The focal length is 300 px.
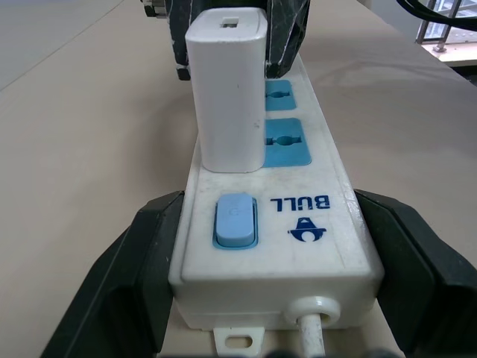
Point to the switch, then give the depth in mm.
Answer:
[235,218], 84 mm

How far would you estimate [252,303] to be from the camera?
8.3cm

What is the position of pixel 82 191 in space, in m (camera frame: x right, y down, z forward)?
(-0.077, 0.006, 0.143)

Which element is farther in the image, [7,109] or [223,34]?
[7,109]

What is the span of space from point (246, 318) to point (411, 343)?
4.4cm

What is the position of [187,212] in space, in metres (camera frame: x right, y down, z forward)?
(-0.016, 0.010, 0.092)

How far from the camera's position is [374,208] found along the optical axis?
0.083 meters

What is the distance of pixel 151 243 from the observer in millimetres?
68

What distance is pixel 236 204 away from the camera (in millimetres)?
88

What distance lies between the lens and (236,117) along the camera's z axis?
0.291 feet

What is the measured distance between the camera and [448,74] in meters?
0.224

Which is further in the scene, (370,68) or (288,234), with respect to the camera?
(370,68)

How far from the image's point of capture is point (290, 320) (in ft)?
0.276

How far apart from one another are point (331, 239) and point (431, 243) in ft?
0.079

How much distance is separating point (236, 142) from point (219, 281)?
0.043 metres

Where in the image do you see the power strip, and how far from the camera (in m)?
(313, 212), 0.088 m

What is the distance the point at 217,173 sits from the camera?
104 mm

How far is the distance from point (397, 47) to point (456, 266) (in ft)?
0.896
